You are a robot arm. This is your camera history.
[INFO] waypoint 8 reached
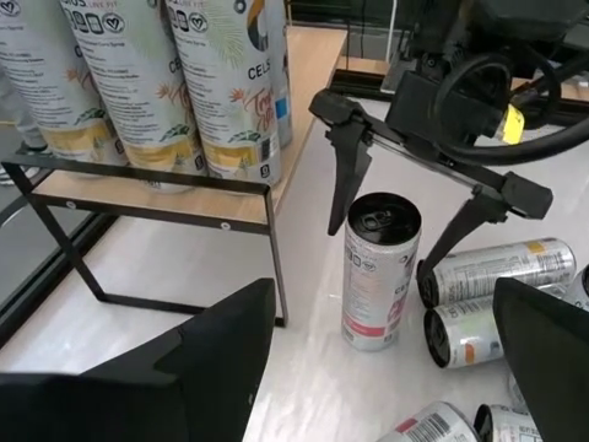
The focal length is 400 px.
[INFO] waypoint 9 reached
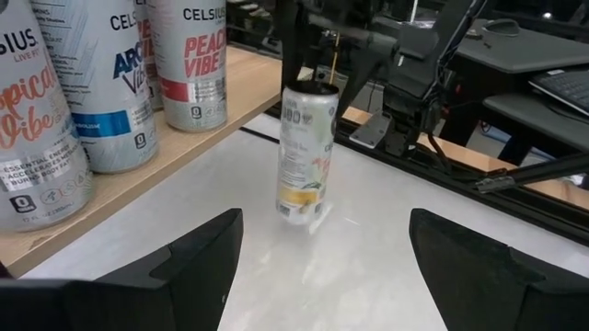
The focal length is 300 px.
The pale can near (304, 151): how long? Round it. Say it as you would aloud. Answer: sixteen centimetres
